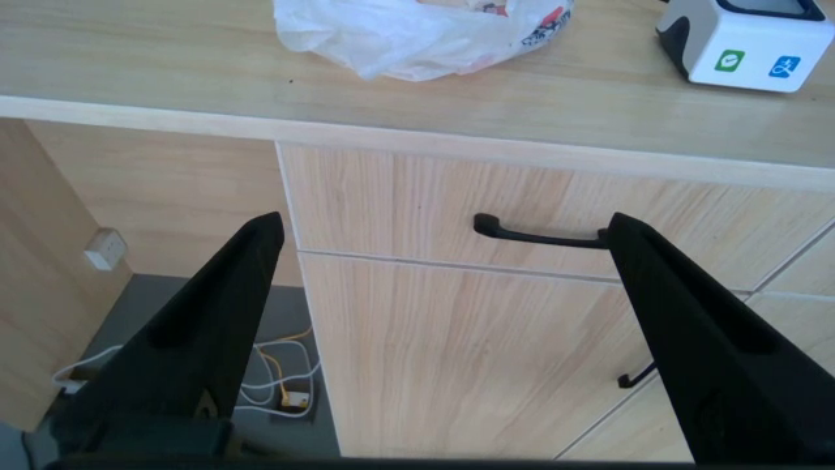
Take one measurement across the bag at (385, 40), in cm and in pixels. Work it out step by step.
True size ≈ 20.5 cm
Edge pixels: (281, 40), (549, 40)
Size in pixels = 549 - 281 = 268 px
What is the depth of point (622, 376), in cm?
52.6
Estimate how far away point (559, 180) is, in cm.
32.1
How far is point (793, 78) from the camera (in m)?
0.344
